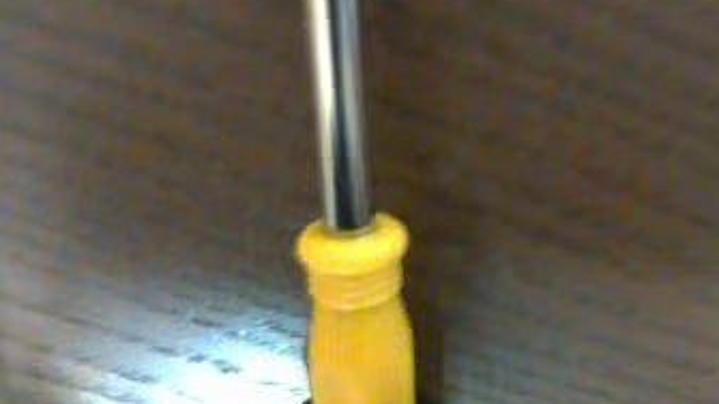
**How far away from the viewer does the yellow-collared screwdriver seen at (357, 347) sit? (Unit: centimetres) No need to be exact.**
7 cm, roughly.

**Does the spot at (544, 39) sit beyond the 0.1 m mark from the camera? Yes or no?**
no

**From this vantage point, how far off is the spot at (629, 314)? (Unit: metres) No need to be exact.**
Around 0.08 m.

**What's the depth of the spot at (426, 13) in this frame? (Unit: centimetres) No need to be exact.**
The camera is 7 cm from the spot at (426, 13).

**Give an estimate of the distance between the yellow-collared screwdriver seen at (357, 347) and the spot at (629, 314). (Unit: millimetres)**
They're about 34 mm apart.

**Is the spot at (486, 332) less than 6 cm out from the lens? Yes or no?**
no

